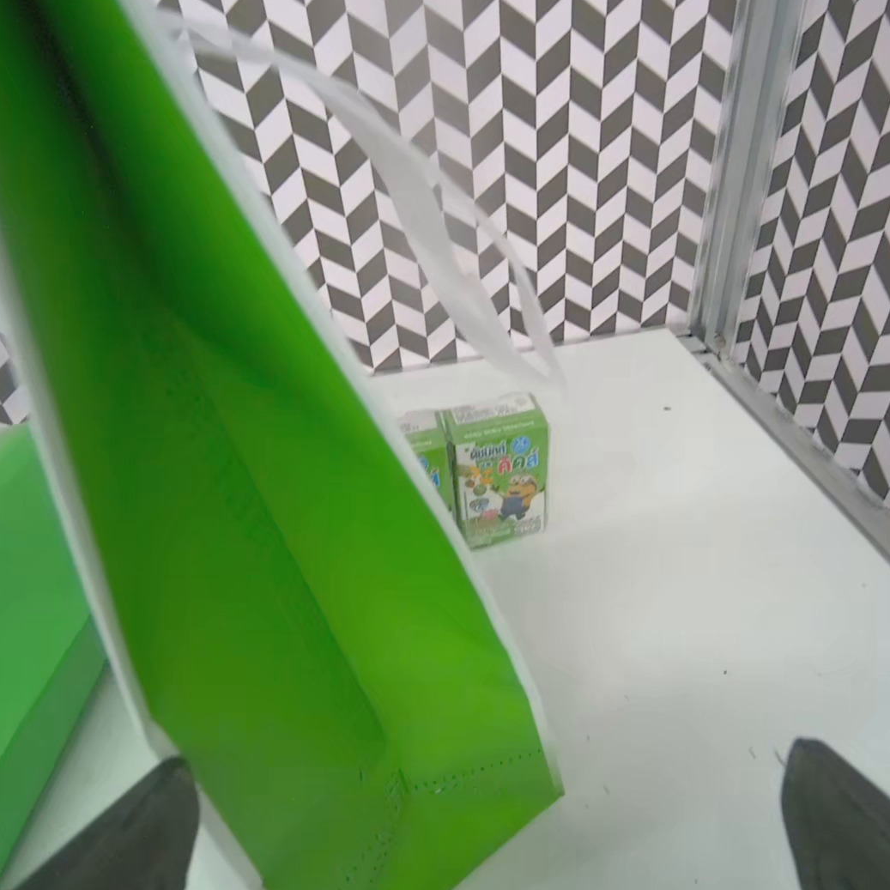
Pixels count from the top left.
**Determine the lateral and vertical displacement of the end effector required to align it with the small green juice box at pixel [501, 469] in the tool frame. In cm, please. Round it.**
2 cm right and 6 cm down.

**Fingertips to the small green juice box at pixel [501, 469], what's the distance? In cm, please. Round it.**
21 cm.

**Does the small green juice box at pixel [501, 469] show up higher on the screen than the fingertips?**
Yes.

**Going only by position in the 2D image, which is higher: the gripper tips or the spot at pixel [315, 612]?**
The spot at pixel [315, 612].

